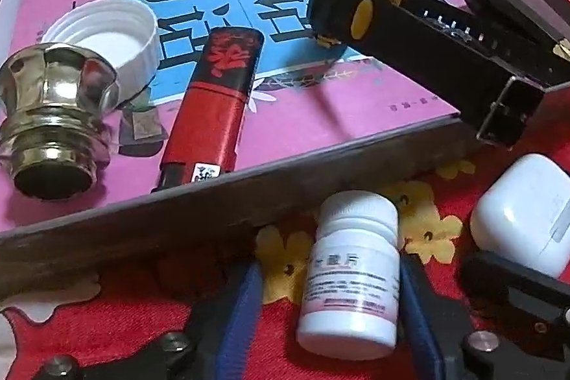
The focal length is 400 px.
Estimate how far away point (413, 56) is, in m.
0.118
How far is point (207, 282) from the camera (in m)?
0.113
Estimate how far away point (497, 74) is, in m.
0.097
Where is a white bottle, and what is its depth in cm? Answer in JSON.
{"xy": [351, 292], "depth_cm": 9.5}
